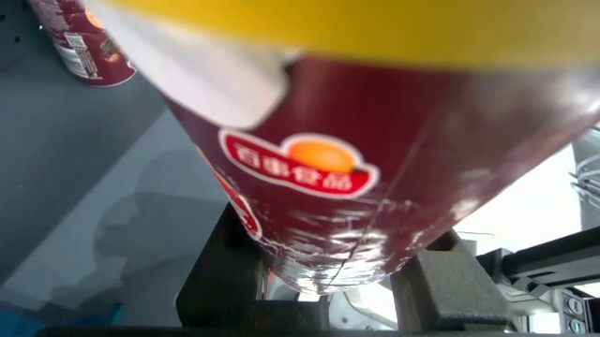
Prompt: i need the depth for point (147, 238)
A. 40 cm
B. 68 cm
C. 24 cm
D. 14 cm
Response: C

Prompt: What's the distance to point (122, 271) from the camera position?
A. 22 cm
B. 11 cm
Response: A

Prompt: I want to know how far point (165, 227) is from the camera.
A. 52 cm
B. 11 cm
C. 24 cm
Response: C

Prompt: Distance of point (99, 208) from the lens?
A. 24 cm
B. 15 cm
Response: A

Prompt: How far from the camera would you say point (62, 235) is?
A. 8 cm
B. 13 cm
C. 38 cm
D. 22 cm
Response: D

